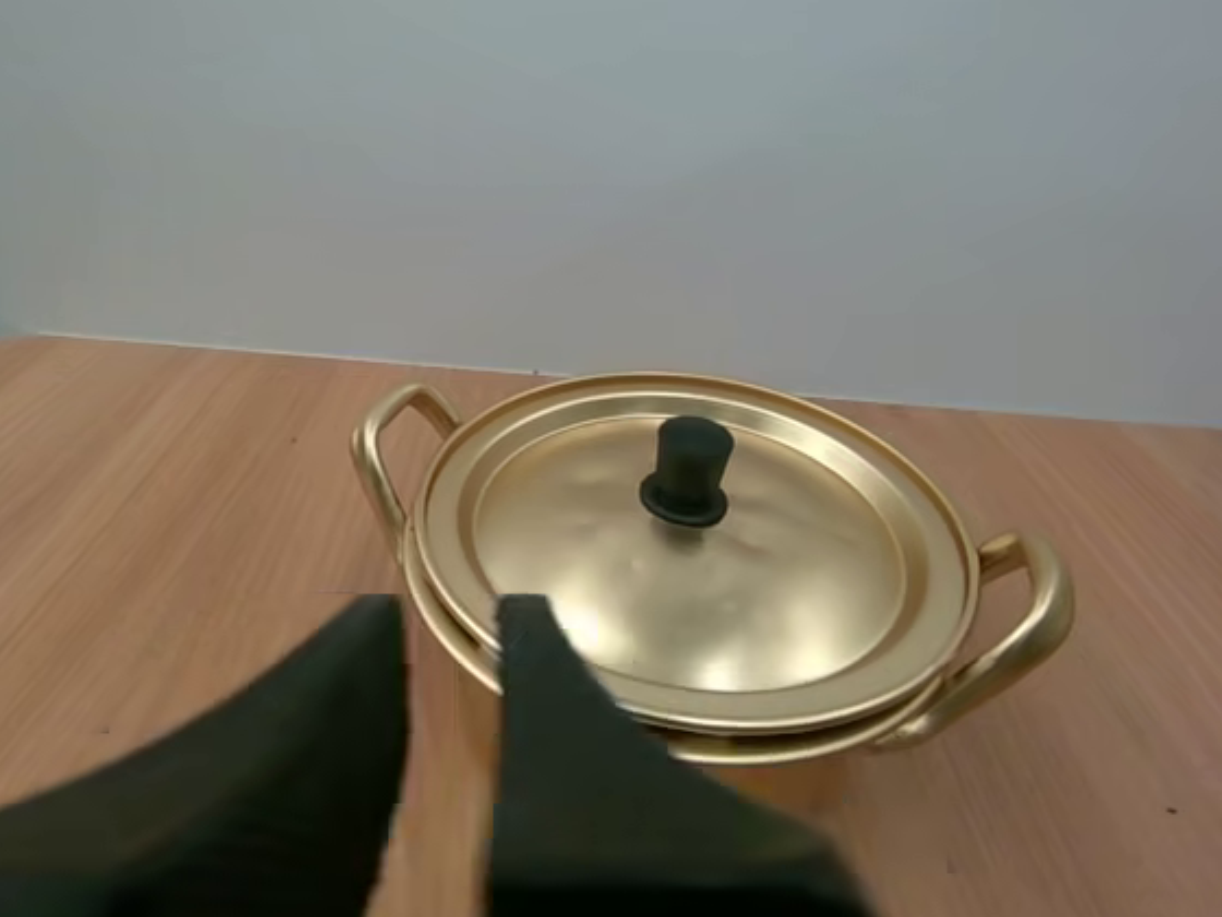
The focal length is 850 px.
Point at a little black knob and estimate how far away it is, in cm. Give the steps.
Location: (688, 470)
Edge pixels: (680, 524), (693, 417)
Apparent size = √((693 - 680)² + (524 - 417)²) = 108 px
True size ≈ 3.1 cm
Distance = focal length · true size / apparent size = 850 · 3.1 / 108 = 24.4 cm
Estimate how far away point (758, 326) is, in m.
0.48
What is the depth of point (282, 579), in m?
0.33
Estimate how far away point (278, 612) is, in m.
0.32
